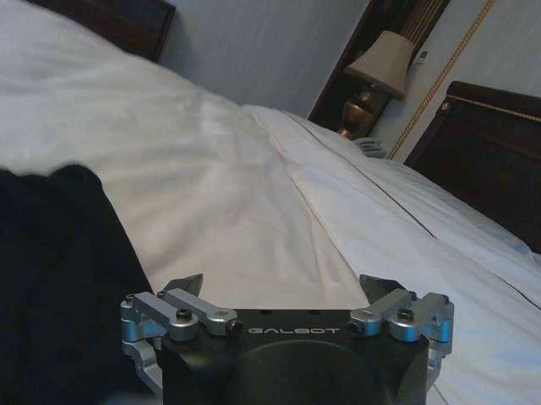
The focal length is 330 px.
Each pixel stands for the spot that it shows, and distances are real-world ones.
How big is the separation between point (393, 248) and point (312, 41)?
3.155 m

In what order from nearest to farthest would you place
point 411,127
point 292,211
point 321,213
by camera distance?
point 292,211, point 321,213, point 411,127

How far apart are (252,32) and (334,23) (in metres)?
0.792

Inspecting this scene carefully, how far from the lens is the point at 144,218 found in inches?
13.98

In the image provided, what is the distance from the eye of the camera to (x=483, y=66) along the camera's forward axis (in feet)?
5.654

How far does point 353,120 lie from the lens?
7.303 feet

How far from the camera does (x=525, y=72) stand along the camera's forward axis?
1510mm

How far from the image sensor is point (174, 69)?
3.023 meters

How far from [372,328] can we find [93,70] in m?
0.837

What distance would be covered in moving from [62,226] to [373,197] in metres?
0.478

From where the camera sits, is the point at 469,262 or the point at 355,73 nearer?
the point at 469,262

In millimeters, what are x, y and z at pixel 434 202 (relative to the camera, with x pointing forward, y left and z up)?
(756, -383, 7)

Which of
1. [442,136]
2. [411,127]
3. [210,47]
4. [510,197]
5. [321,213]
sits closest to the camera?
[321,213]

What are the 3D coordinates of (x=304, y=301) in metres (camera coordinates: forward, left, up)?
(0.339, -0.039, -0.099)

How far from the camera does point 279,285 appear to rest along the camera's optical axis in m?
0.351

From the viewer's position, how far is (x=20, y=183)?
25.0 cm

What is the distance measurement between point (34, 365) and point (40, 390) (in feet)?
0.048

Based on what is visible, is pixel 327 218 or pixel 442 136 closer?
pixel 327 218

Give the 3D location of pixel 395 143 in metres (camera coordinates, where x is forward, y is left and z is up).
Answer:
(2.149, -0.835, 0.405)

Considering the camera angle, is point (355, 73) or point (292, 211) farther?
point (355, 73)

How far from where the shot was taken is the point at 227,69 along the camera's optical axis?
10.279 ft

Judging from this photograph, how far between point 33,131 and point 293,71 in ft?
10.430

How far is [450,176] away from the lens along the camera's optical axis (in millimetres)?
1652
